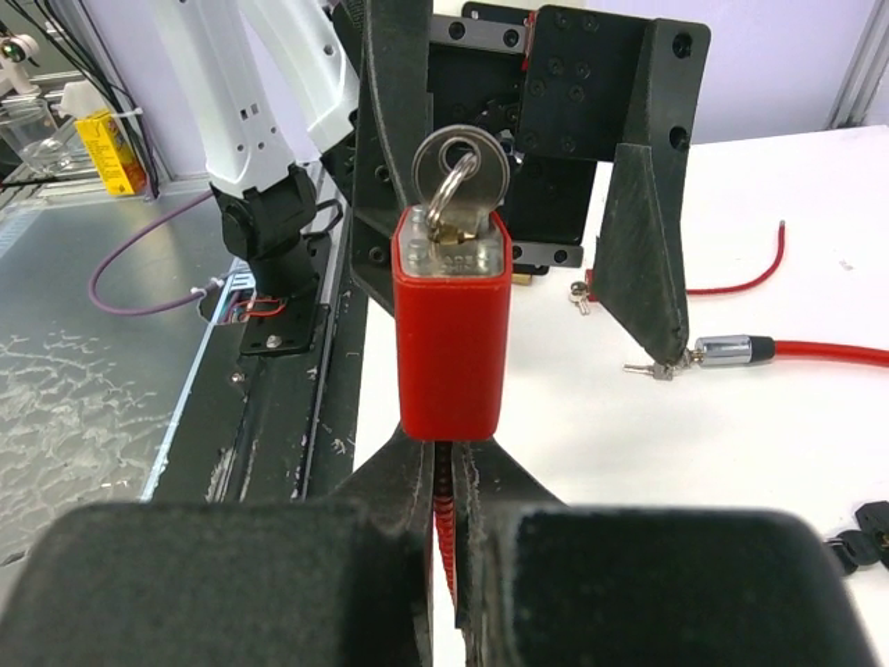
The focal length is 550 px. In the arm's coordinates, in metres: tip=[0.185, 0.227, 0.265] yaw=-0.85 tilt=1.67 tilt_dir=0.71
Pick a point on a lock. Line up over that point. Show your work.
Lock: pixel (452, 249)
Where the gripper would land: below the picture
Offset right in the picture: about 0.009 m
Offset up in the picture: about -0.024 m (measured parallel to the ground, though from here the point appears above the landing spot)
Picture right, in the arm's axes = (cos(yaw), sin(yaw)) = (cos(-0.85), sin(-0.85)) = (0.660, -0.751)
Picture up, in the arm's axes = (-sin(yaw), cos(yaw)) = (0.751, 0.660)
Move = offset right * picture right + offset up * picture up = 0.009 * (0.660, -0.751) + (-0.024) * (0.751, 0.660) = (-0.012, -0.023) m
New position = tip + move = (0.185, 0.227) + (-0.012, -0.023) = (0.173, 0.204) m
Length of the move = sqrt((-0.012)^2 + (-0.023)^2) = 0.026 m
Lined up before moving (within 0.02 m)? 0.026 >= 0.02, so no
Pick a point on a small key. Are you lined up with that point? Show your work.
Small key: pixel (578, 295)
Where the gripper would land: below the picture
Offset right in the picture: about 0.107 m
Offset up in the picture: about 0.329 m
Picture right, in the arm's axes = (cos(yaw), sin(yaw)) = (cos(-0.85), sin(-0.85)) = (0.660, -0.751)
Picture up, in the arm's axes = (-sin(yaw), cos(yaw)) = (0.751, 0.660)
Move = offset right * picture right + offset up * picture up = 0.107 * (0.660, -0.751) + 0.329 * (0.751, 0.660) = (0.318, 0.137) m
New position = tip + move = (0.185, 0.227) + (0.318, 0.137) = (0.503, 0.364) m
Length of the move = sqrt(0.318^2 + 0.137^2) = 0.346 m
Lined up (within 0.02 m)? 0.346 >= 0.02, so no
